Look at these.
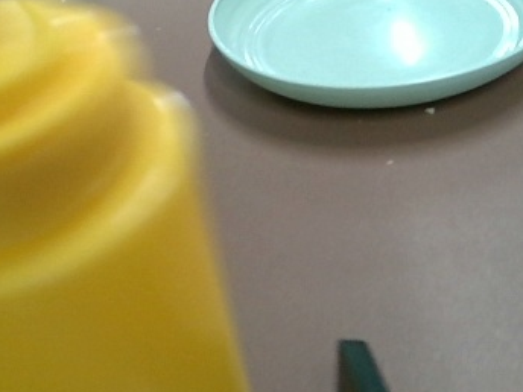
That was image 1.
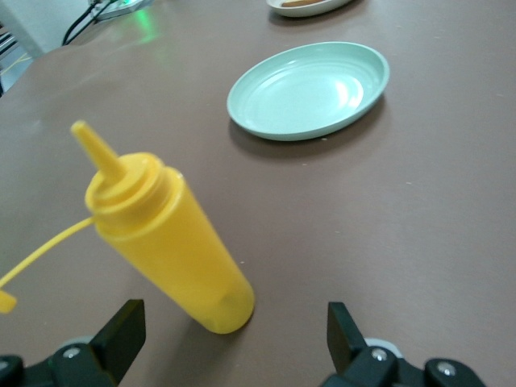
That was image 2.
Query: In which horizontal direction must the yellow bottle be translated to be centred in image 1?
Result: right
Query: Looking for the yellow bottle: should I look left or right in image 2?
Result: left
